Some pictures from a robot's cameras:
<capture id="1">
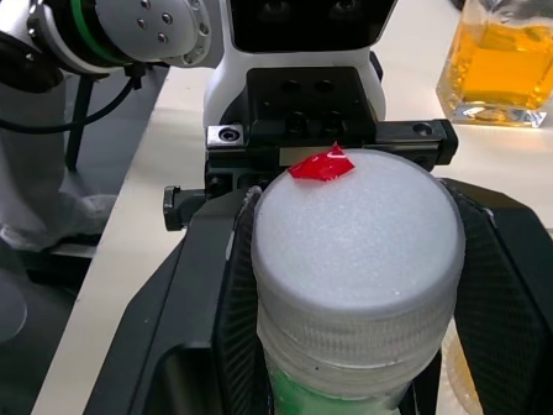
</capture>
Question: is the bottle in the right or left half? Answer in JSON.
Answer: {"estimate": "right"}

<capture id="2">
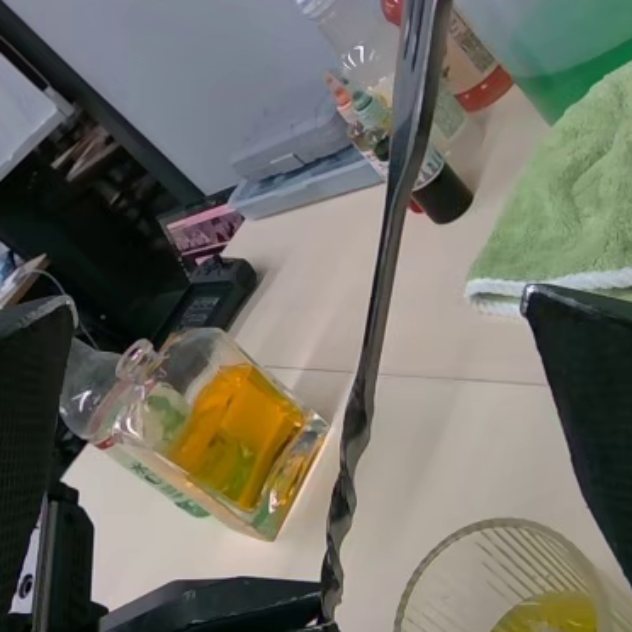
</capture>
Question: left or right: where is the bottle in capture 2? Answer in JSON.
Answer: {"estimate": "left"}

